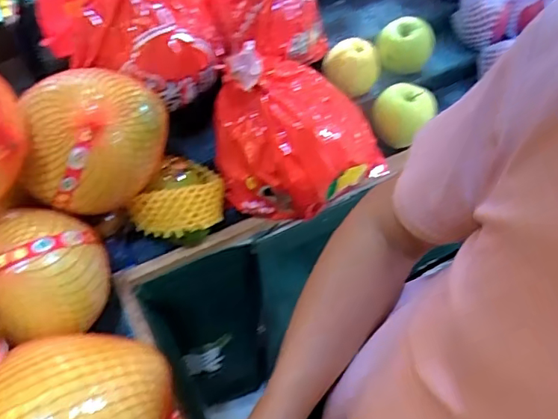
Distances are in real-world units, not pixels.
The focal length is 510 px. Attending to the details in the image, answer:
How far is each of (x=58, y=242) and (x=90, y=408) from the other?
0.175m

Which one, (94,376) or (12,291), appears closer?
(94,376)

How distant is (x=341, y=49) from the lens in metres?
0.738

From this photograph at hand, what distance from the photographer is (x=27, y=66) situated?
71.7 cm

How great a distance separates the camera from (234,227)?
69.2cm

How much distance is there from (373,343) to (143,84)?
0.386m

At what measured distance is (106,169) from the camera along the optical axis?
53.3 cm

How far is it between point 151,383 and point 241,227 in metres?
0.270

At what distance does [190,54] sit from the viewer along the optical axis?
0.622m

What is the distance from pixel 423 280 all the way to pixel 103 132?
35.1cm

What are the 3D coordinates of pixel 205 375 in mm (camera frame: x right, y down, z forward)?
(-159, 356, 1095)

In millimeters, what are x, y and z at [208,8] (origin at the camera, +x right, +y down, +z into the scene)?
(-91, -257, 652)

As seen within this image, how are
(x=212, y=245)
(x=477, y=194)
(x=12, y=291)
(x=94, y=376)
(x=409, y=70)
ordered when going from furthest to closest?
(x=409, y=70) > (x=212, y=245) > (x=12, y=291) > (x=94, y=376) > (x=477, y=194)

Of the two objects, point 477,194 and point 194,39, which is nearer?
point 477,194

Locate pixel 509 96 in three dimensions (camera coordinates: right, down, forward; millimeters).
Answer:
(135, -66, 299)

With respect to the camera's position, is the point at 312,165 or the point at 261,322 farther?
the point at 261,322

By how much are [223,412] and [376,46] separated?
1143mm

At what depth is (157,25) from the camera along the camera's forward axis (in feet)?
1.917

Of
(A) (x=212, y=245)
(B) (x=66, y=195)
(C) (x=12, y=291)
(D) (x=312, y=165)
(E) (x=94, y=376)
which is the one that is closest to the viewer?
(E) (x=94, y=376)

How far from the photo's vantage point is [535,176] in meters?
0.272

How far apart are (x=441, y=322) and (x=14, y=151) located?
0.401m

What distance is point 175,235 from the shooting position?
0.632 meters

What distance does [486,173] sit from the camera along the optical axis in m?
0.323
